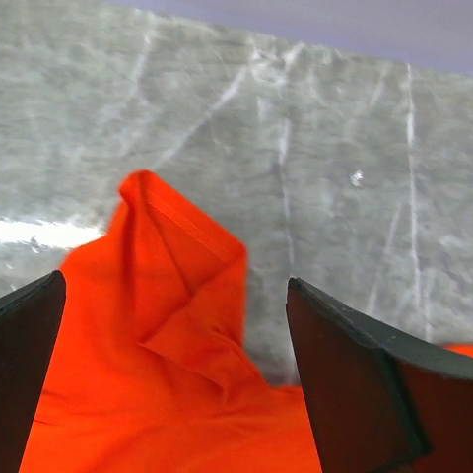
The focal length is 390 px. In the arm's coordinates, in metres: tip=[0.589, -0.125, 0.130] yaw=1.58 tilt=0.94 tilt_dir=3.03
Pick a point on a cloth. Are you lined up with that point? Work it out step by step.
Cloth: at (155, 388)
Going straight down, the gripper lands at: (154, 273)
Error right in the picture: about 0.001 m
Error up in the picture: about -0.075 m
Picture right, in the arm's axes = (cos(yaw), sin(yaw)) = (cos(1.58), sin(1.58)) = (-0.009, 1.000)
Picture up, in the arm's axes = (-sin(yaw), cos(yaw)) = (-1.000, -0.009)
Move = error right * picture right + error up * picture up = 0.001 * (-0.009, 1.000) + (-0.075) * (-1.000, -0.009) = (0.075, 0.002) m
Target = tip + move = (0.589, -0.125) + (0.075, 0.002) = (0.664, -0.123) m
Distance to move = sqrt(0.075^2 + 0.002^2) = 0.075 m
Lined up (within 0.02 m)? 0.075 >= 0.02, so no
